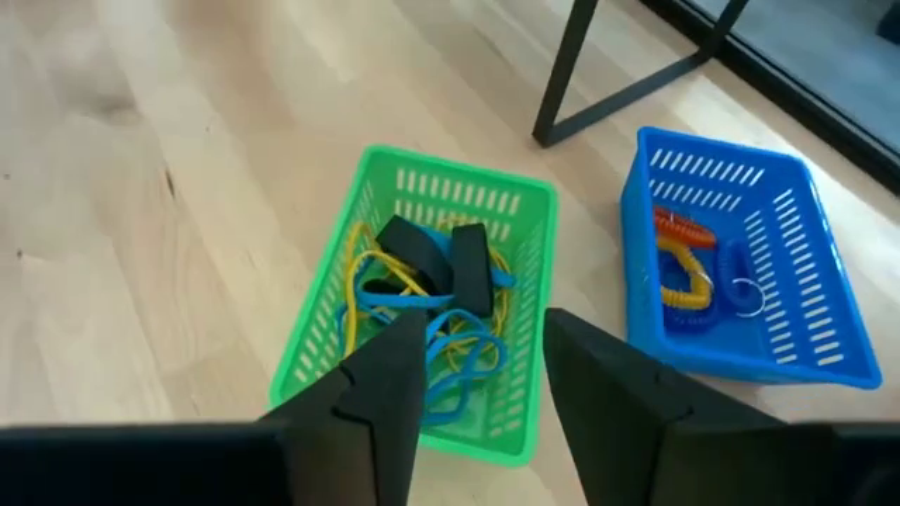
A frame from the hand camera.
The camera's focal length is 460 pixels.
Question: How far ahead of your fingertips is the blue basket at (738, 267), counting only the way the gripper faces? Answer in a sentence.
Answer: In the pointing direction, the distance still to close between the jaws and the blue basket at (738, 267) is 187 mm.

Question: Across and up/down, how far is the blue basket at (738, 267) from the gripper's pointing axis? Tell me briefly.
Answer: Shift 185 mm right and 62 mm down.

